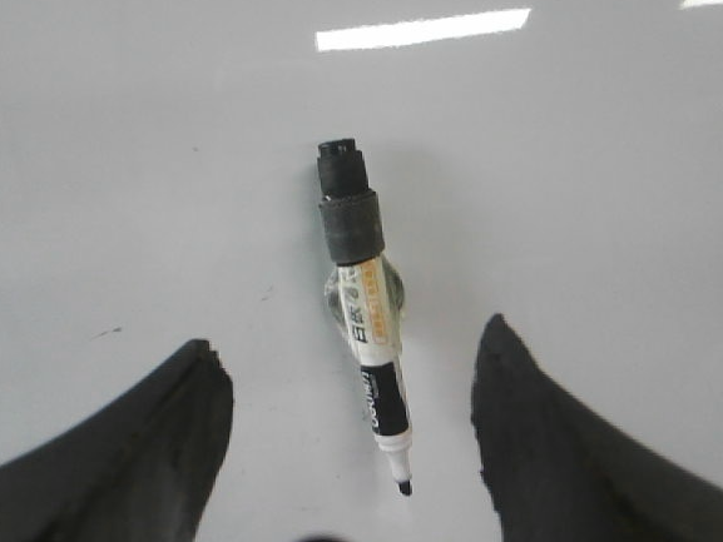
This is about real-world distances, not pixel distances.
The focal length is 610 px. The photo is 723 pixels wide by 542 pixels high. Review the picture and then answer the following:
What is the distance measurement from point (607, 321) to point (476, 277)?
2.36 inches

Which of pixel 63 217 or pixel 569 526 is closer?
pixel 569 526

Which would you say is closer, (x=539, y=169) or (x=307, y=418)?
(x=539, y=169)

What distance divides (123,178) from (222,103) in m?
0.044

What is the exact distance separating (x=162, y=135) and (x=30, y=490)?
0.534 feet

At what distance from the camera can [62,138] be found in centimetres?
20.9

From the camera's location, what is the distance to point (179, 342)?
23.8 cm

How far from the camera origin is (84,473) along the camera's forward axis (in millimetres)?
74

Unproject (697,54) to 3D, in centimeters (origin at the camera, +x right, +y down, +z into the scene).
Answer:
(12.3, -8.0, 22.6)

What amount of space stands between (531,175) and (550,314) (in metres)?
0.059

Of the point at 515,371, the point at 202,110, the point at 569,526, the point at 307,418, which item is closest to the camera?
the point at 569,526

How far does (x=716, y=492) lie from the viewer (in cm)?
7.2

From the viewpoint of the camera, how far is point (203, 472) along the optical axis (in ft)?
0.362

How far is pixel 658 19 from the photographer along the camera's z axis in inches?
8.68

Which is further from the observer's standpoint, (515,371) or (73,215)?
(73,215)

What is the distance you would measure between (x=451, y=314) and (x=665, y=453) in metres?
0.124

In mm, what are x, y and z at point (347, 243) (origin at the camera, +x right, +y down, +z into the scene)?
(-5, -9, 208)

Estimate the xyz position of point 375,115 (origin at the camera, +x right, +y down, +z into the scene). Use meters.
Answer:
(0.005, -0.056, 0.219)

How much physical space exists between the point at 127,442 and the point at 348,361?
16.9cm

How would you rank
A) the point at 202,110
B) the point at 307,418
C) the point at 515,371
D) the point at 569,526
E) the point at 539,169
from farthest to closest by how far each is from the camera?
1. the point at 307,418
2. the point at 539,169
3. the point at 202,110
4. the point at 515,371
5. the point at 569,526

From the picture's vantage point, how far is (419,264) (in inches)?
9.45

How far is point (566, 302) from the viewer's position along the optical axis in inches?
9.95

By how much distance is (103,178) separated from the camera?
215 millimetres
